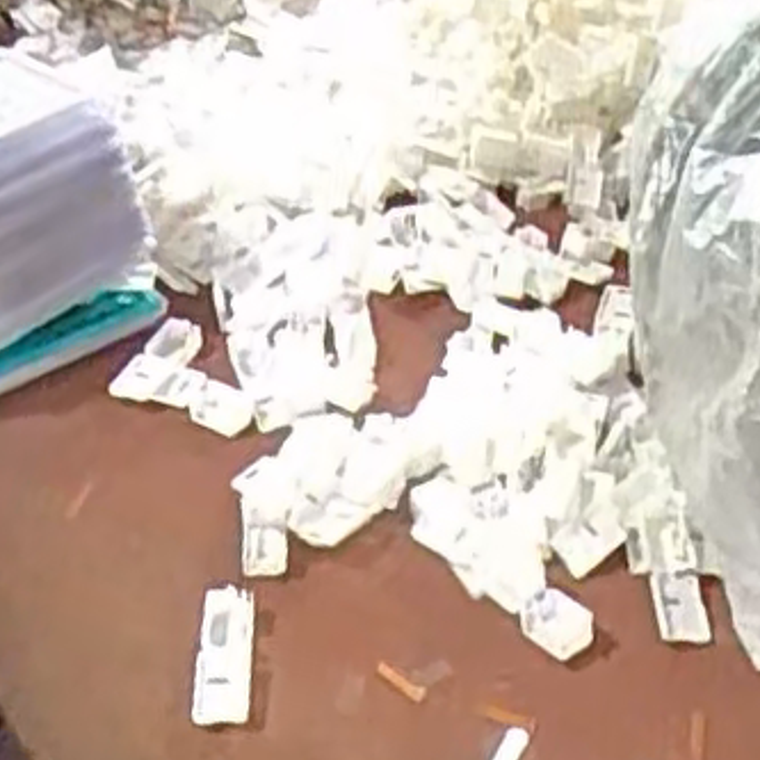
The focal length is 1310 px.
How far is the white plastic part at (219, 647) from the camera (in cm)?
49.1
